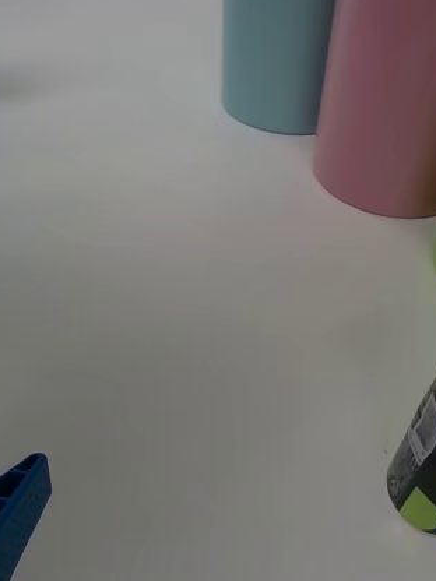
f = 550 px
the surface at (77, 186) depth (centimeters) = 50.3
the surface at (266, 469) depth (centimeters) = 30.8
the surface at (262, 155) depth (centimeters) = 55.2
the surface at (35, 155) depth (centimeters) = 53.7
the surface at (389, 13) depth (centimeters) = 38.6
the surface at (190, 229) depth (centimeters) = 46.3
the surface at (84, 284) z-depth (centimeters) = 41.3
